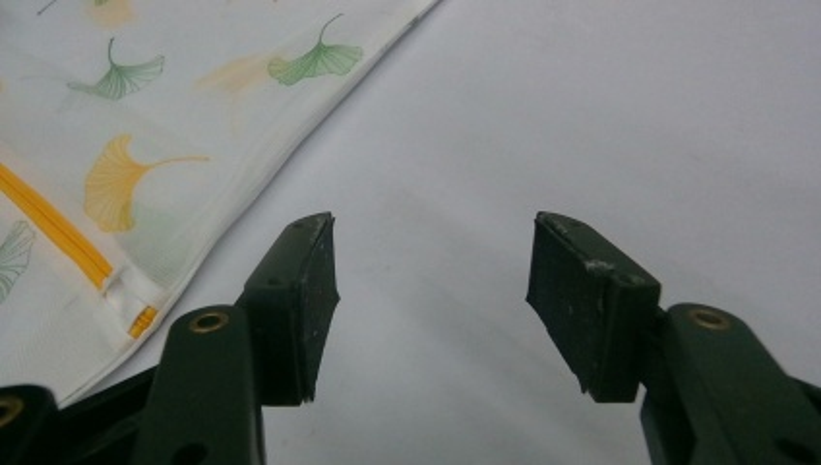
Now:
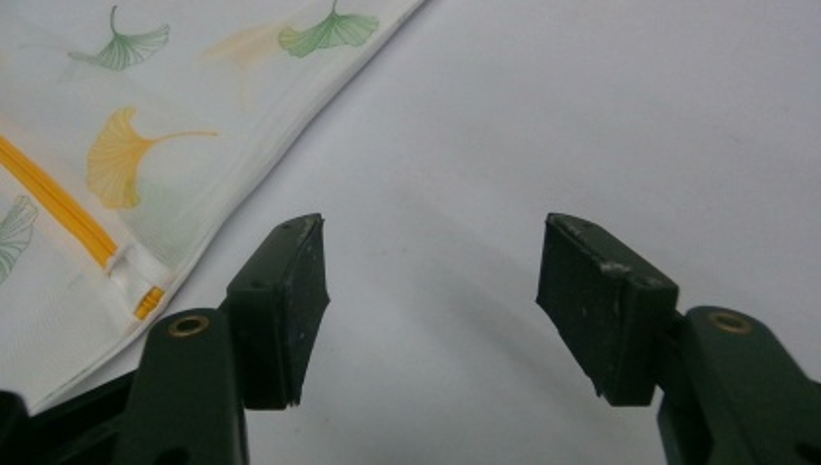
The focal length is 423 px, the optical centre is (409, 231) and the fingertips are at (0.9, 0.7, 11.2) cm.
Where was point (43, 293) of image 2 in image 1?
[40, 314]
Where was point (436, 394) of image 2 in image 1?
[422, 402]
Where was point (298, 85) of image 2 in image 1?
[287, 112]
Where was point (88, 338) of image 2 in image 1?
[83, 356]
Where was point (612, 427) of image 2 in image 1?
[592, 430]
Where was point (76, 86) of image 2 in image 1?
[74, 115]
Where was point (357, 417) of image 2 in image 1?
[344, 427]
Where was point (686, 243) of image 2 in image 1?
[664, 247]
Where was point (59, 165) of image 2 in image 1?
[56, 191]
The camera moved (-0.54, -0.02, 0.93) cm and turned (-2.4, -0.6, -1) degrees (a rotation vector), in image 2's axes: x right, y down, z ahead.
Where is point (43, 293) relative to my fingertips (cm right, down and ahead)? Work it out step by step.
Match in image 1: (40, 314)
Lens distortion: small
Corrected for the turn = (40, 314) rotated by (2.4, 0.6, 1) degrees = (49, 289)
Parallax in x = 49 - 43 = 6 px, too small to triangulate
Depth by eye ≈ 17.8 cm
Right of the camera ≈ -15.6 cm
Down from the camera ≈ 2.6 cm
Offset = (right, down, depth) - fingertips = (-15.6, 2.6, 17.8) - (0.9, 0.7, 11.2) = (-16.5, 1.9, 6.6) cm
Between the fingers? no
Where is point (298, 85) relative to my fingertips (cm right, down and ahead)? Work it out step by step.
Match in image 1: (287, 112)
Lens distortion: small
Corrected for the turn = (287, 112) rotated by (2.4, 0.6, 1) degrees = (293, 91)
Parallax in y = 91 - 85 = 6 px, too small to triangulate
Depth by eye ≈ 20.7 cm
Right of the camera = (x - centre x) × depth / focal length = (298 - 409) × 20.7 / 423 = -5.4 cm
Down from the camera = (y - centre y) × depth / focal length = (85 - 231) × 20.7 / 423 = -7.1 cm
Offset = (right, down, depth) - fingertips = (-5.4, -7.1, 20.7) - (0.9, 0.7, 11.2) = (-6.3, -7.8, 9.5) cm
Between the fingers? no
